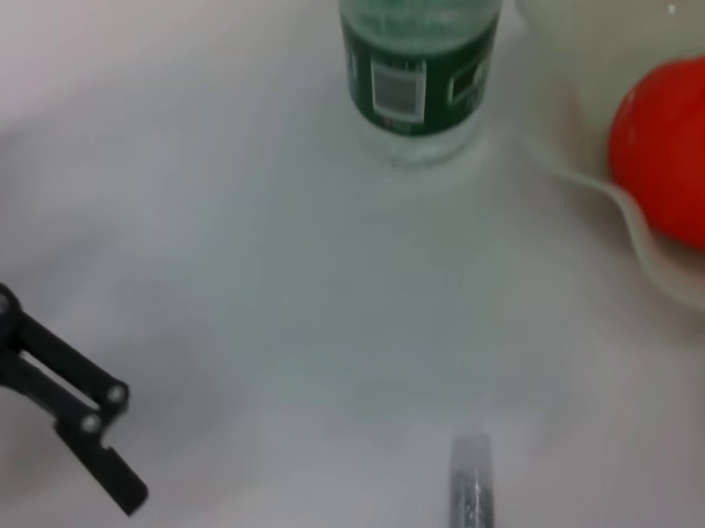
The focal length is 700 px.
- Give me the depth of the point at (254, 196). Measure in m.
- 0.325 meters
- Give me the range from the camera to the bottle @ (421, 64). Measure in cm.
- 25.0 centimeters
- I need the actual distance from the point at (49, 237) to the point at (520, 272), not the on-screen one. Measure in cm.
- 21.1 centimeters
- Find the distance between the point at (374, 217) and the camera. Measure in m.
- 0.317 meters
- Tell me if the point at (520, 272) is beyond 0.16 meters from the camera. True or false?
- true
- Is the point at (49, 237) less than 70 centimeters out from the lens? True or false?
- true
